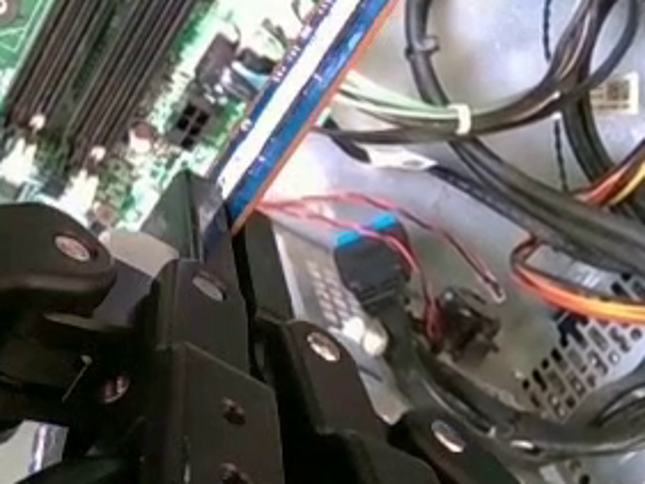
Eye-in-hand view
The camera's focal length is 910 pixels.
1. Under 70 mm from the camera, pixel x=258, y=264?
no
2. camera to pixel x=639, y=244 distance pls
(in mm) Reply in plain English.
In this image, the depth of pixel x=639, y=244 is roughly 255 mm.
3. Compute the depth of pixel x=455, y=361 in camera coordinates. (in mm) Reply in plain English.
In this image, the depth of pixel x=455, y=361 is roughly 303 mm.
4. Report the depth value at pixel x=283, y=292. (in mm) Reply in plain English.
The camera sees pixel x=283, y=292 at a depth of 142 mm.
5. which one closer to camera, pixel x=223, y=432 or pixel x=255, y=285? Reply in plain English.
The nearer to the camera, of pixel x=223, y=432 and pixel x=255, y=285, is pixel x=223, y=432.
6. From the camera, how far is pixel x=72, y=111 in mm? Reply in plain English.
The estimated depth of pixel x=72, y=111 from the camera is 267 mm.
